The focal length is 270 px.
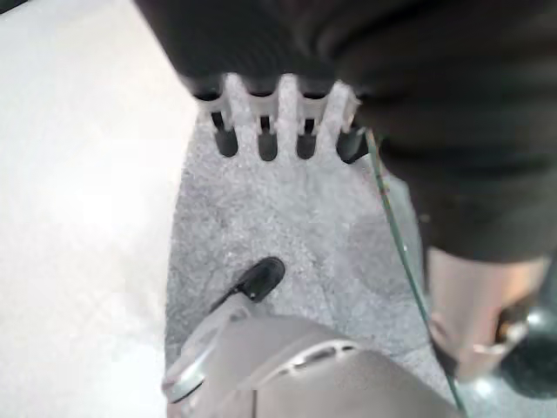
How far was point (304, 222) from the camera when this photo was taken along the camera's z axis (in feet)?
2.199

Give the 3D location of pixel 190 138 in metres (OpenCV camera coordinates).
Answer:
(-0.244, -0.224, 0.701)

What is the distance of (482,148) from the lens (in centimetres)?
7.2

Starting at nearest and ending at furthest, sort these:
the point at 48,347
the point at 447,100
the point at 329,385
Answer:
the point at 447,100 < the point at 329,385 < the point at 48,347

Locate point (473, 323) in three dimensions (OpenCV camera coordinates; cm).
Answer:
(9.4, 4.9, 13.5)

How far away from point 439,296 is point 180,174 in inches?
25.82

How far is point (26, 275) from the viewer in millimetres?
587

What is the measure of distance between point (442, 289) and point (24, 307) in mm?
782

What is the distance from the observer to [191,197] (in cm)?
66.2

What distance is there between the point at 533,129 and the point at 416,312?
2.201 ft

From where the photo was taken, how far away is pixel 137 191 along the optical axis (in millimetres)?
654

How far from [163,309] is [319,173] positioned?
494 mm

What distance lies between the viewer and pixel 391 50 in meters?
0.065

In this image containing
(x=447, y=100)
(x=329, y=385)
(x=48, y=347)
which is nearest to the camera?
(x=447, y=100)

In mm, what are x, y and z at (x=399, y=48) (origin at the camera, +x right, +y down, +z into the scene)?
(27, -41, 64)

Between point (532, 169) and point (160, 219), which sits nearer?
point (532, 169)

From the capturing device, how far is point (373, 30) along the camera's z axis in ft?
0.218

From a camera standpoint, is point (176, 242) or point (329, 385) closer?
point (329, 385)

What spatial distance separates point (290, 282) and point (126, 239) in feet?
1.278

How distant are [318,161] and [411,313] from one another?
17.22 inches

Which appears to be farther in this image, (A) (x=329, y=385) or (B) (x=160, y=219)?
(B) (x=160, y=219)

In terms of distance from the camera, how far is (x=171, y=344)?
584mm

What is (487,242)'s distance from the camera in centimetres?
9.6
